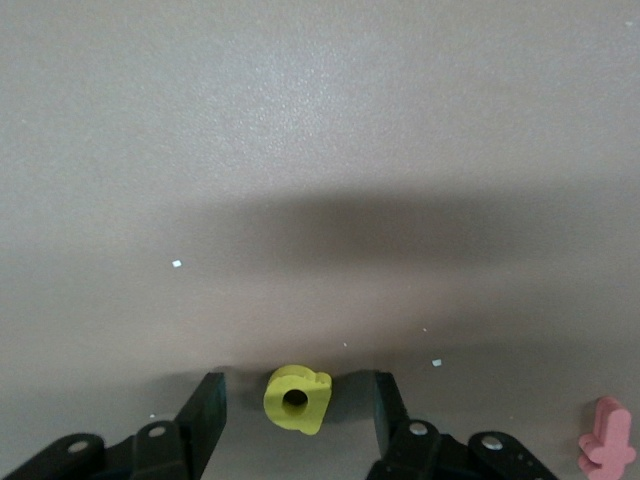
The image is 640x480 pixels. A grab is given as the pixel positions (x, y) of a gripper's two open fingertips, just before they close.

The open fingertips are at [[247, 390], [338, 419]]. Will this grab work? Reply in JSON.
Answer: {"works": true}

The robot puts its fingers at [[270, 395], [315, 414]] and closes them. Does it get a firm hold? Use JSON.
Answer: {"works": false, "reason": "too_narrow"}

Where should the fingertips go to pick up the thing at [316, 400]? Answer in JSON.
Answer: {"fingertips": [[240, 378], [352, 412]]}

